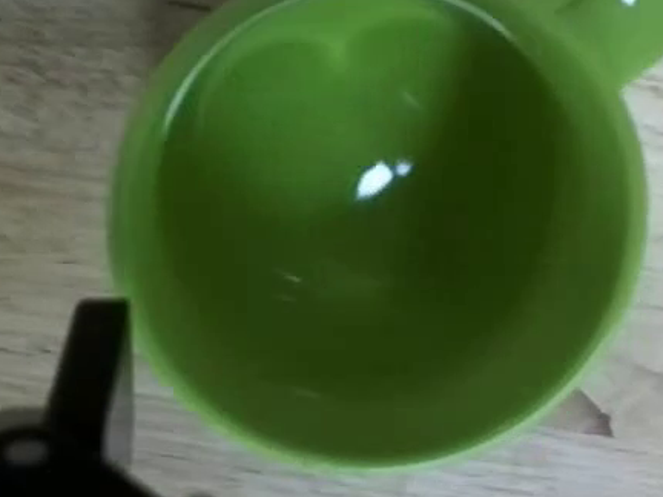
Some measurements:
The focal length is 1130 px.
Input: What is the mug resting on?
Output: A wooden surface
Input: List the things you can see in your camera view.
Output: Green mug, wooden surface, black gripper part
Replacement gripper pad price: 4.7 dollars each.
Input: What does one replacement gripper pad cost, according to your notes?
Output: One replacement gripper pad costs 4.7 dollars.
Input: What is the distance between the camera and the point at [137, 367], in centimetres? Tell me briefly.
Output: From the viewpoint of this photo, the point at [137, 367] is 28.7 cm away.
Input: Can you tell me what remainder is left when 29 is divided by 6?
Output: The remainder is 5.
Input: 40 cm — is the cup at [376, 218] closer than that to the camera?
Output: Yes.
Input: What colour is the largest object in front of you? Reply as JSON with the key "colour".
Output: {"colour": "green"}
